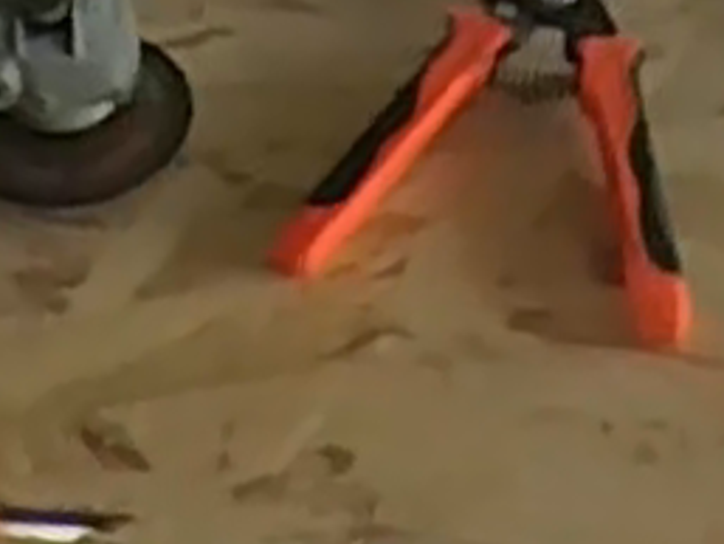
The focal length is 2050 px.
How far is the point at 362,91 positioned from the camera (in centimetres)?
75.7

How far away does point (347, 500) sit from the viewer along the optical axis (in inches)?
24.99

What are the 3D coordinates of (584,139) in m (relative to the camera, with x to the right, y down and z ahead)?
(0.079, -0.047, 0.727)

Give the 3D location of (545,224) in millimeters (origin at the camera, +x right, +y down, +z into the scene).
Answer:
(64, -17, 709)

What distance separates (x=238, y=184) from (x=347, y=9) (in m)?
0.10

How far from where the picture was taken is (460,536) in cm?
62.8

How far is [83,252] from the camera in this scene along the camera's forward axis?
695mm

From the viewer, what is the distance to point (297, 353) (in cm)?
67.2

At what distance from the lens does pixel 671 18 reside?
31.00 inches

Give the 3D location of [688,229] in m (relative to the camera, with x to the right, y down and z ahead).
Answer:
(0.112, -0.015, 0.701)

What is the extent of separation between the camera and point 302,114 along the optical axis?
29.49 inches

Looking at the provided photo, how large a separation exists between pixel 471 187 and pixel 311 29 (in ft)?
0.34

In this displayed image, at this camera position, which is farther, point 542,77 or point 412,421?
point 542,77

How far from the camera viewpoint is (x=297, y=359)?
26.43 inches

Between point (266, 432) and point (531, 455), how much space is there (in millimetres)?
84

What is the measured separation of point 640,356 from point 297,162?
0.14m

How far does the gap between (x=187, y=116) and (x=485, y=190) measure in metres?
0.11

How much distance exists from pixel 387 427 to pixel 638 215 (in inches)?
4.59

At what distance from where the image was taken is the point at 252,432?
25.45 inches
